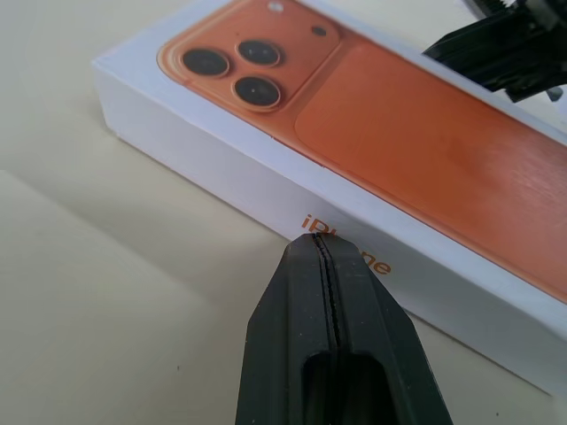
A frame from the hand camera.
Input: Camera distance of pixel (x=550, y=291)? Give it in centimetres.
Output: 8.8 centimetres.
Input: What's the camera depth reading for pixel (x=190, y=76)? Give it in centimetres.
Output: 10.3 centimetres.
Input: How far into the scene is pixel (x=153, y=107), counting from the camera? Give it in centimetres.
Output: 9.8 centimetres.
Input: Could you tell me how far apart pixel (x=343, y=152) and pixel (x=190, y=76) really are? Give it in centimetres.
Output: 5.0 centimetres.
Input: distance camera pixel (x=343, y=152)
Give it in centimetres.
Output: 9.9 centimetres.
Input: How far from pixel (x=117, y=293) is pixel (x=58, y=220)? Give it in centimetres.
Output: 2.8 centimetres.
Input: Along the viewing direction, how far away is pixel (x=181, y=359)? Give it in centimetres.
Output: 8.4 centimetres.
